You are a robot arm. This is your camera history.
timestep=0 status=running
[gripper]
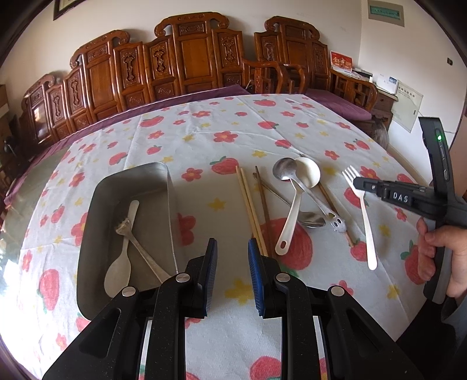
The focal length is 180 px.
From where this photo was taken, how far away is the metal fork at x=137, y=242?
~20.7 centimeters

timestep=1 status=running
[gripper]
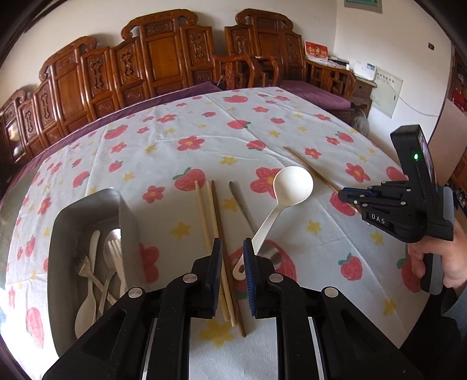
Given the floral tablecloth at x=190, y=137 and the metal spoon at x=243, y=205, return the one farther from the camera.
The floral tablecloth

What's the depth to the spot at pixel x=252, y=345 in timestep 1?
~12.7 centimeters

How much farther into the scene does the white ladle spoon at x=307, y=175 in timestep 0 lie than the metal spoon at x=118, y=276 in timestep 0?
~11.0 centimeters

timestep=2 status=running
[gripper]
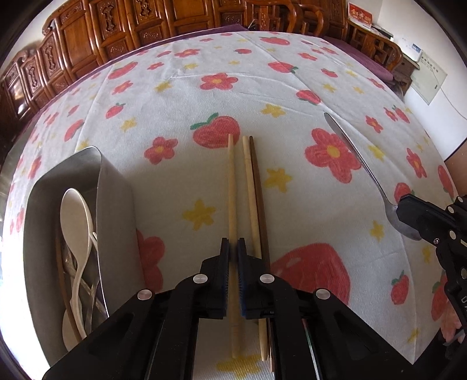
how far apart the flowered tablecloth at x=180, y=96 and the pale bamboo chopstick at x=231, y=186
~15.6 centimeters

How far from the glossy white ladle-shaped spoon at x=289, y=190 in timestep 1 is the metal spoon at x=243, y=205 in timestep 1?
~6.7 centimeters

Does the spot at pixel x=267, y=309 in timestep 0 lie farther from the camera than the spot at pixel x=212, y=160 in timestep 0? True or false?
False

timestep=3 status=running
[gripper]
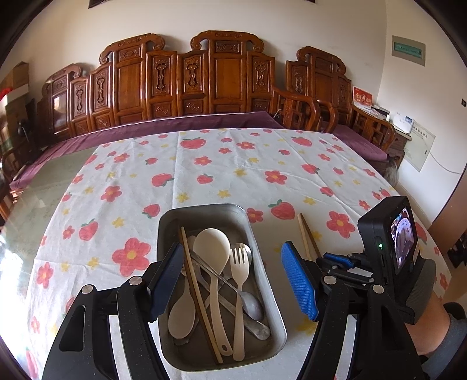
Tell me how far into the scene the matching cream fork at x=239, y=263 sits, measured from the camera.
~22.9 centimeters

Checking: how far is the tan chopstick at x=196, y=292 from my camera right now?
~19.5 centimeters

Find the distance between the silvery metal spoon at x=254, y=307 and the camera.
~18.9 centimeters

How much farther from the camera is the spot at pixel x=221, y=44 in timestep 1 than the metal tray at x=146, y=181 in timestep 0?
67.9 centimeters

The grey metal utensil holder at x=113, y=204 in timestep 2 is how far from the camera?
~10.5 centimeters

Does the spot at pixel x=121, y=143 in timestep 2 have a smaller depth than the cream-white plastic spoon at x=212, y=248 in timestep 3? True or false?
True

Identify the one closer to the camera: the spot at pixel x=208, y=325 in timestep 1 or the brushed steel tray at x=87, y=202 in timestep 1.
The spot at pixel x=208, y=325 in timestep 1

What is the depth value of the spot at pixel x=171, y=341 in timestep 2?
~4.2 centimeters

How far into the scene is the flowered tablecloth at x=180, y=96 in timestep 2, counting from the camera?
~20.5 centimeters

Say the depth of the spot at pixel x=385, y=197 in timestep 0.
~13.6 centimeters

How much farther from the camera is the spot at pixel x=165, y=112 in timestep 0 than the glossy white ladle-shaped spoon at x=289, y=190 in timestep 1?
28.6 centimeters

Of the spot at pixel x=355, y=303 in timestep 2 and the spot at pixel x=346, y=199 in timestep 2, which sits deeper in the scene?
The spot at pixel x=346, y=199 in timestep 2

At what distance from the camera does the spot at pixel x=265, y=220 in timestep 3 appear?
~31.4 centimeters

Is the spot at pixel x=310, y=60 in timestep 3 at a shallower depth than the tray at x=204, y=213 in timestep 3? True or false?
False

